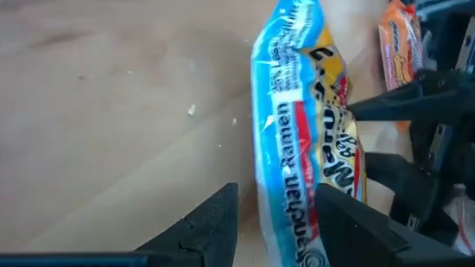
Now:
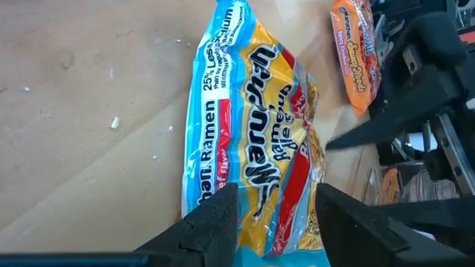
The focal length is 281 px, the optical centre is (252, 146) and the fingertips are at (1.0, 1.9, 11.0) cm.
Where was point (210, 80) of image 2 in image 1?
[280, 82]
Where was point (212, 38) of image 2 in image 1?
[274, 36]
